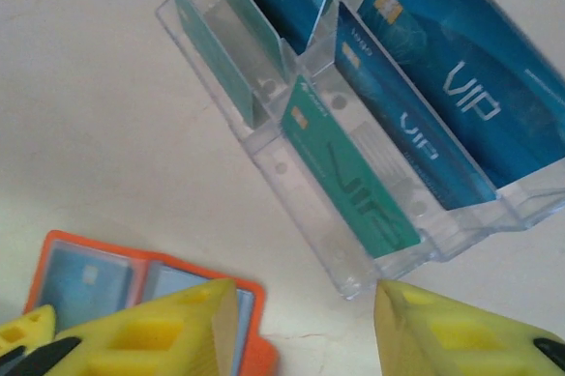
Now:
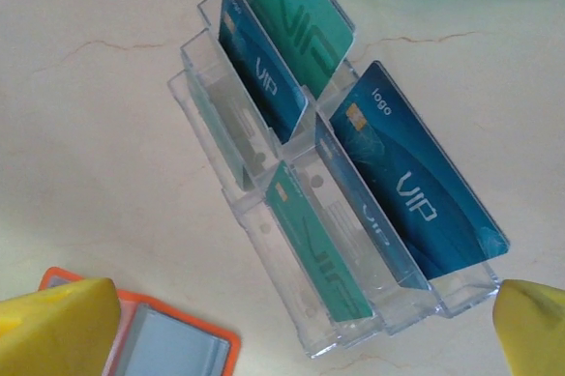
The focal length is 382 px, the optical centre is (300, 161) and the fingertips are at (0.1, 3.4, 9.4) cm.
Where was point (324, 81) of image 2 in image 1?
out of view
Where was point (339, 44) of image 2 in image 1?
out of view
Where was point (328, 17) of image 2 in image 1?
out of view
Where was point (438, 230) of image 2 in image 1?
[502, 129]
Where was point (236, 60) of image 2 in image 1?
out of view
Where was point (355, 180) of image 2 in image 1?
[394, 81]
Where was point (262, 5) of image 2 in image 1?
out of view
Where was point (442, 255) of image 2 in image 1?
[506, 160]
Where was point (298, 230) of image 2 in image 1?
[322, 161]
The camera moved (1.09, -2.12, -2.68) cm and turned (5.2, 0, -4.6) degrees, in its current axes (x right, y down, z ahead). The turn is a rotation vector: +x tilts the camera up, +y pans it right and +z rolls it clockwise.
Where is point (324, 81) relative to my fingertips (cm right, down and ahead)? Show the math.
Match in image 1: out of view, so can't triangulate
Depth ≈ 17.3 cm
Right of the camera = (x - centre x) × depth / focal length = (324 - 300) × 17.3 / 382 = 1.1 cm
Down from the camera = (y - centre y) × depth / focal length = (81 - 161) × 17.3 / 382 = -3.6 cm
Offset = (right, down, depth) - fingertips = (1.1, -3.6, 17.3) - (0.1, 3.4, 9.4) = (1.0, -7.0, 7.9) cm
Between the fingers? no
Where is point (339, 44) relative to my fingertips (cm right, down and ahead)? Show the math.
Match in image 1: out of view, so can't triangulate
Depth ≈ 15.8 cm
Right of the camera = (x - centre x) × depth / focal length = (339 - 300) × 15.8 / 382 = 1.6 cm
Down from the camera = (y - centre y) × depth / focal length = (44 - 161) × 15.8 / 382 = -4.8 cm
Offset = (right, down, depth) - fingertips = (1.6, -4.8, 15.8) - (0.1, 3.4, 9.4) = (1.5, -8.2, 6.4) cm
Between the fingers? no
